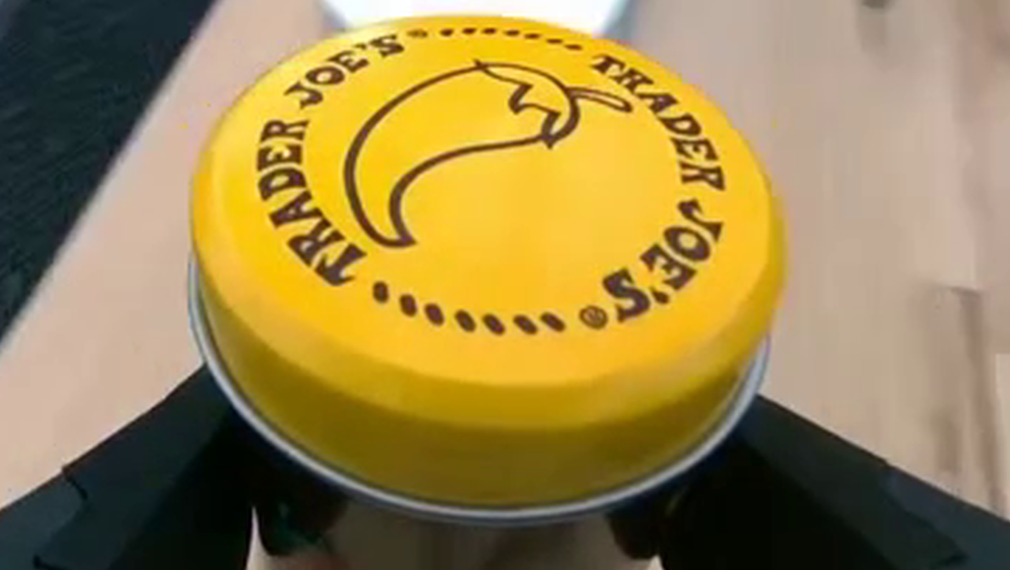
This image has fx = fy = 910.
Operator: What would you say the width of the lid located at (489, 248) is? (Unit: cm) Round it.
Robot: 4
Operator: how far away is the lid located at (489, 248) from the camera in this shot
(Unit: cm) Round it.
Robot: 7
